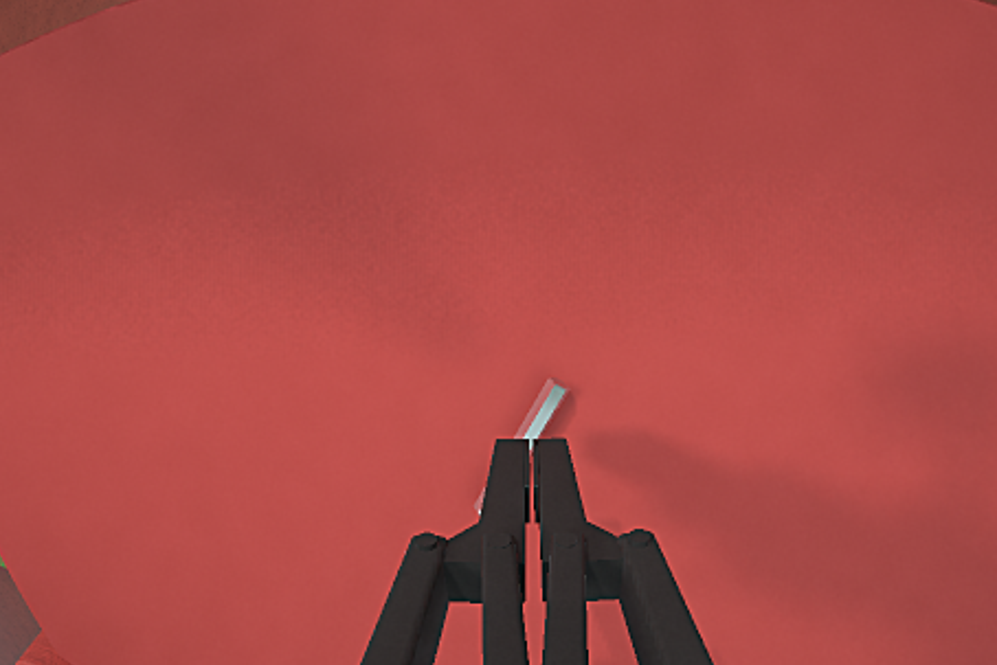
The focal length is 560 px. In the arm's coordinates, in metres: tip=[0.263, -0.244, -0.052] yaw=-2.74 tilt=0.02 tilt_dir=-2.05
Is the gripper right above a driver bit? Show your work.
Driver bit: at (539, 418)
Where the gripper would land: (529, 411)
Offset right in the picture ≈ 0.003 m
Offset up in the picture ≈ 0.000 m
Picture right, in the arm's axes = (cos(yaw), sin(yaw)) = (cos(-2.74), sin(-2.74)) = (-0.920, -0.391)
Picture up, in the arm's axes = (-sin(yaw), cos(yaw)) = (0.391, -0.920)
Move = offset right × picture right + offset up × picture up = 0.003 × (-0.920, -0.391) + 0.000 × (0.391, -0.920) = (-0.003, -0.001) m
New position = tip + move = (0.263, -0.244) + (-0.003, -0.001) = (0.260, -0.245) m
Length of the move = √((-0.003)² + (-0.001)²) = 0.003 m
Lined up (within 0.02 m)? 0.003 < 0.02, so yes
